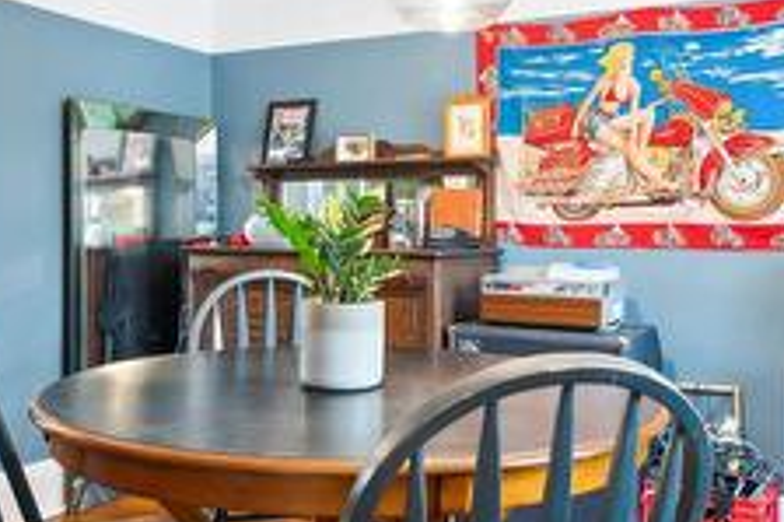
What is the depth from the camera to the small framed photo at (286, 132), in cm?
396.3
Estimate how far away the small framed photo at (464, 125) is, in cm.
351.2
